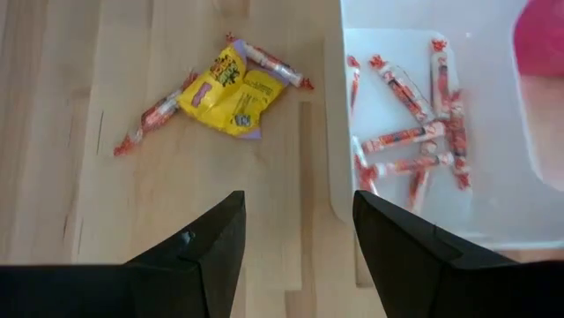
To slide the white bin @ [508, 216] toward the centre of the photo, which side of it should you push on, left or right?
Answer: Right
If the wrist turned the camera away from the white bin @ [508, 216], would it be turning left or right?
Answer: Left
